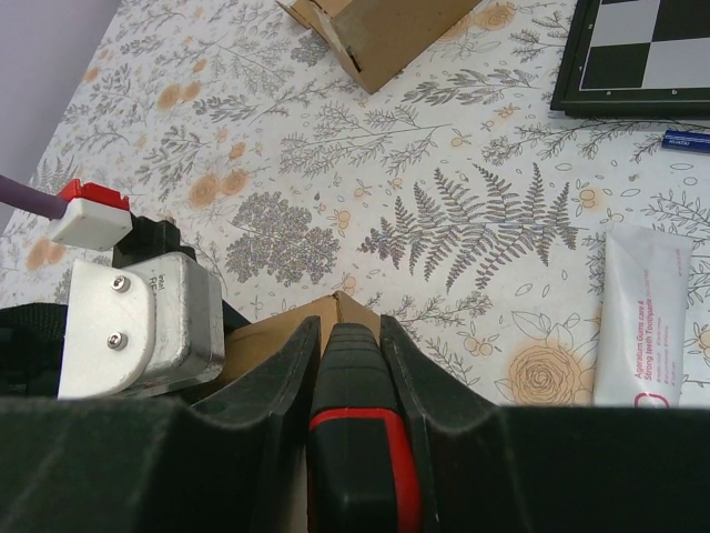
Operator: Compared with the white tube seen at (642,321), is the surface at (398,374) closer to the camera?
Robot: Yep
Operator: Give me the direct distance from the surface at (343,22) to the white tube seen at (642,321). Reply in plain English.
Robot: 28.2 centimeters
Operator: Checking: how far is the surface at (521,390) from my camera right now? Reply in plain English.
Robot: Around 26.5 centimeters.
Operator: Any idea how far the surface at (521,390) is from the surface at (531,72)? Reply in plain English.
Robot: The distance is about 23.9 centimeters.
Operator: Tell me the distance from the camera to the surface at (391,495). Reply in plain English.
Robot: Maybe 6.1 centimeters.
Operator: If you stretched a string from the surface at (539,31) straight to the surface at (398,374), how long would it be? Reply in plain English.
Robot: My estimate is 35.5 centimeters.
